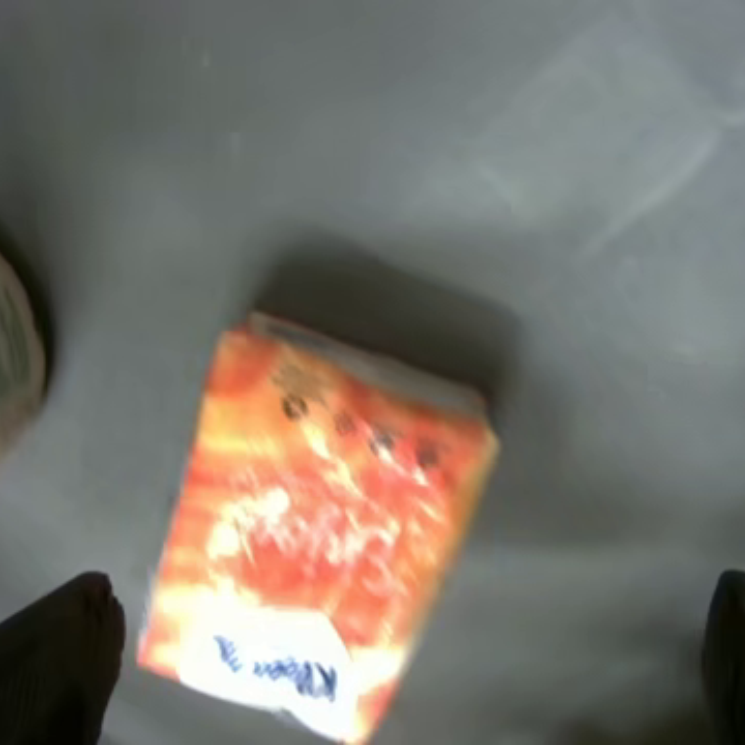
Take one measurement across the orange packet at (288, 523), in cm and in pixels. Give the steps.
Actual size ~ 5.2 cm
Opposite edges: (183, 484), (441, 581)
Apparent size = sqrt((441 - 183)**2 + (581 - 484)**2) = 276 px
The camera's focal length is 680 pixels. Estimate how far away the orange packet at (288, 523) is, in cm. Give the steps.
Distance = focal length * actual size / apparent size = 680 * 5.2 / 276 = 12.8 cm
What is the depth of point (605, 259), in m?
0.13
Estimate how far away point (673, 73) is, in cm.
12.4
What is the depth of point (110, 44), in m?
0.13
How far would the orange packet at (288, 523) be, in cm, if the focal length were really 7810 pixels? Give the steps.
Distance = focal length * actual size / apparent size = 7810 * 5.2 / 276 = 147.1 cm
